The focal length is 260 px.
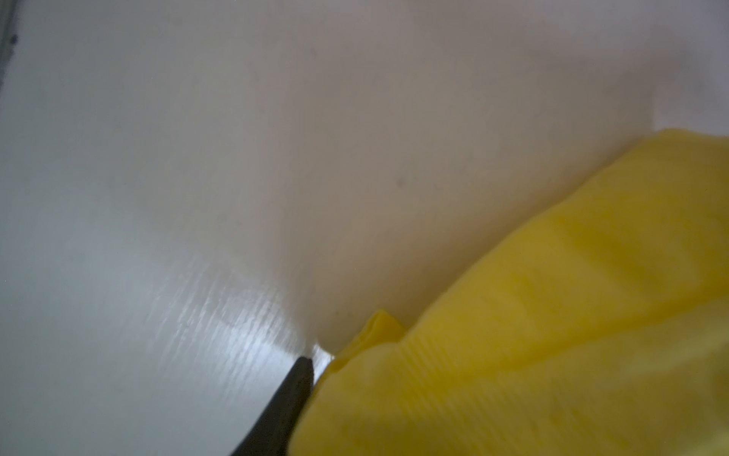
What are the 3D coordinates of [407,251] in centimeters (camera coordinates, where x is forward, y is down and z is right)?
(9.4, 0.8, 1.6)

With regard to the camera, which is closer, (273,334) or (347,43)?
(347,43)

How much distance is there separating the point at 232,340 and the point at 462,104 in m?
0.11

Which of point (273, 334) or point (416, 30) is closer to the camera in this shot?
point (416, 30)

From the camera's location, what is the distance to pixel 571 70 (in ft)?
0.27

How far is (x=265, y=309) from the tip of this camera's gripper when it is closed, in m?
0.04

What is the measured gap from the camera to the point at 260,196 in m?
0.08

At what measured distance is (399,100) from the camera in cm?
7.9

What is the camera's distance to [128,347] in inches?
3.54

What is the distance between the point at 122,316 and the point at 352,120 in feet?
0.33

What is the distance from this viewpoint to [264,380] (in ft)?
0.34

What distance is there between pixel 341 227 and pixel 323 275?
18mm

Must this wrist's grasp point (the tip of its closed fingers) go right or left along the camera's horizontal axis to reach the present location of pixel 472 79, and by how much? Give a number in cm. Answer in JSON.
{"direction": "right", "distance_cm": 3.5}

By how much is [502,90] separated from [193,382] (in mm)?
148

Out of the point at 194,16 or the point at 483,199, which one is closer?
the point at 194,16

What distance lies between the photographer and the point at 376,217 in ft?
0.29

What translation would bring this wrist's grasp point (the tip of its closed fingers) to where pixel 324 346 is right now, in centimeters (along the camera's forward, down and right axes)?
(0.8, -0.6, -1.5)

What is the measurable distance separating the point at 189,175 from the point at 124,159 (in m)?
0.02

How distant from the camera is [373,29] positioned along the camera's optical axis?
7.4cm

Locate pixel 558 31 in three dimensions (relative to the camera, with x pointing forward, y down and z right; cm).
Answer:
(7.9, -5.6, 6.0)

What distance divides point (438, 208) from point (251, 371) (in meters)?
0.09

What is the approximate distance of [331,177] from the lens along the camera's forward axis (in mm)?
83

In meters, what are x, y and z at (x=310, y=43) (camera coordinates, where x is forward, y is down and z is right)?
(0.073, -0.049, -0.015)

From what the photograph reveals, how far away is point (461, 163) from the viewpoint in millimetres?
86

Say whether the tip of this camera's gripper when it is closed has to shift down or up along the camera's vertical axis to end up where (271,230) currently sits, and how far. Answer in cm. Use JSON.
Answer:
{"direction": "up", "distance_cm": 5.0}
